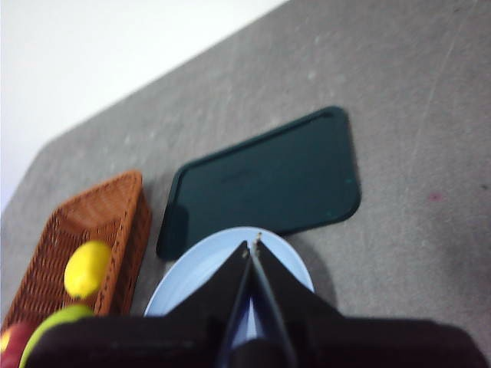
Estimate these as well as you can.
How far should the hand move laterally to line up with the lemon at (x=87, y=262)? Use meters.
0.201 m left
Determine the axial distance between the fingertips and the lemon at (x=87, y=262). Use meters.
About 0.258 m
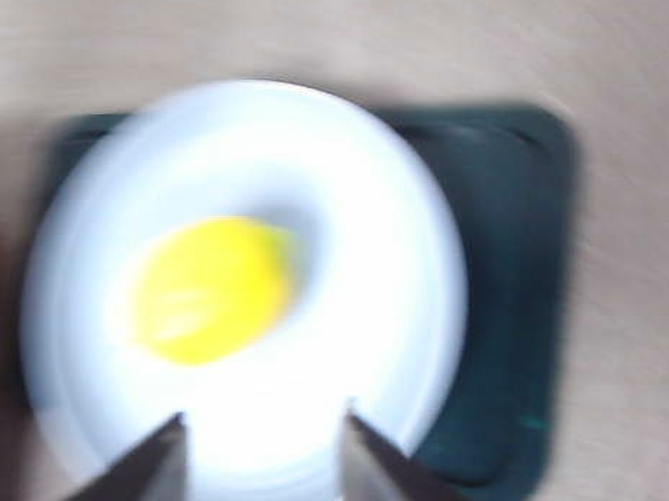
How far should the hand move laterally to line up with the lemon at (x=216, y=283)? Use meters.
0.019 m left
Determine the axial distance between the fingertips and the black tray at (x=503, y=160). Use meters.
About 0.161 m
